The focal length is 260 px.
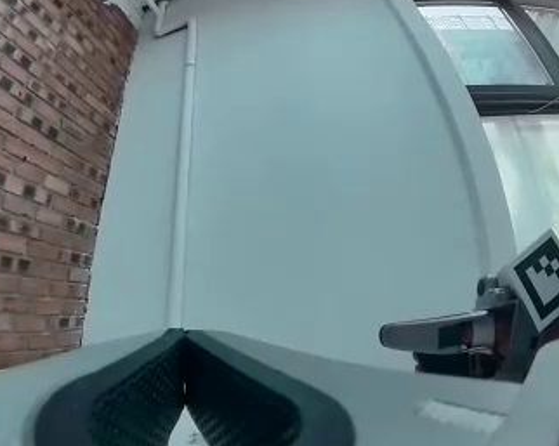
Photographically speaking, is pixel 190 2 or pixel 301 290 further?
pixel 190 2

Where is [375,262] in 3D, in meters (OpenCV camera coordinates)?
(0.265, 0.108, 0.750)

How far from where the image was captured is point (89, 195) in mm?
820

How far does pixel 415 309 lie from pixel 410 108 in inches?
23.86

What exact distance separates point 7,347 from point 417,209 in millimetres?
1250

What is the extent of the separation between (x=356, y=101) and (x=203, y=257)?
0.724 meters

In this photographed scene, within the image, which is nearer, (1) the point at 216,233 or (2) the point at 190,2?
(1) the point at 216,233

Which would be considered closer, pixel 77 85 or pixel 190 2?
pixel 77 85

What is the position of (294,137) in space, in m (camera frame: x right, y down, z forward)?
(0.057, -0.278, 0.867)

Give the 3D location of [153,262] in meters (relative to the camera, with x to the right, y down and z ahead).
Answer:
(-0.412, 0.143, 0.807)

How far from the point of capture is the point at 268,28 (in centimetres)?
101.3

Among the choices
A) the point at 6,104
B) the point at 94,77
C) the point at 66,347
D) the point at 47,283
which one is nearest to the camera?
the point at 6,104

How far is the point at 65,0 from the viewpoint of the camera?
1.963 ft

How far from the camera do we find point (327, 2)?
1.014 m

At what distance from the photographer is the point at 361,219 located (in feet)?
2.562

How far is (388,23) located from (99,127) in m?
1.291

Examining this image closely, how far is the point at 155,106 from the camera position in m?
0.987

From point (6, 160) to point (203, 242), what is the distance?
67.5 centimetres

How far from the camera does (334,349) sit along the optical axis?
706mm

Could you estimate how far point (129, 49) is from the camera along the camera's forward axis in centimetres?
107.1

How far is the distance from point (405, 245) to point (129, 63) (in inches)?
57.68

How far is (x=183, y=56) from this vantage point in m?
1.049

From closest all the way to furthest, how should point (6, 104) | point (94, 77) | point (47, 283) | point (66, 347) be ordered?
point (6, 104) < point (47, 283) < point (66, 347) < point (94, 77)
